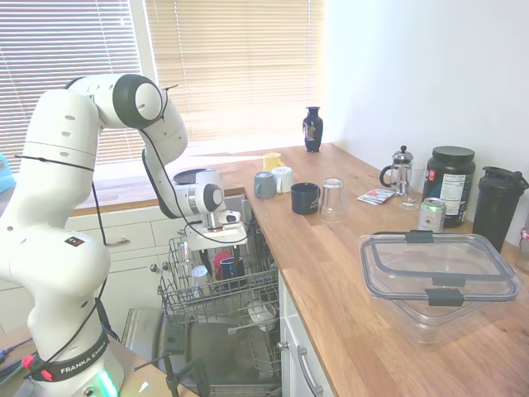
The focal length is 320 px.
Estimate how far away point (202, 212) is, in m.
0.965
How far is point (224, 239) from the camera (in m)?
1.075
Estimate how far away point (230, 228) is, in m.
1.073
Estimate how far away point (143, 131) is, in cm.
75.3
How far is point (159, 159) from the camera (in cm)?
82.2
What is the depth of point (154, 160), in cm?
83.2
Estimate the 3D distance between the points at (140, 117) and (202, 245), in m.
0.557
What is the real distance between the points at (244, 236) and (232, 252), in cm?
7.2
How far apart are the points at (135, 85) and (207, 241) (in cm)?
59.6
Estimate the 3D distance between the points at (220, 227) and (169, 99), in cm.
45.8
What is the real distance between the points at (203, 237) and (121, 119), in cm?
54.1
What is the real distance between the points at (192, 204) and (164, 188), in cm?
9.1
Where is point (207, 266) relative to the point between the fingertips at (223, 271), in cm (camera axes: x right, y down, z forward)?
-5.1, -2.0, -1.3
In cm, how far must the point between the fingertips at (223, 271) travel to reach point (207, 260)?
6.9
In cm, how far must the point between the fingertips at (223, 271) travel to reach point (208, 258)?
6.9
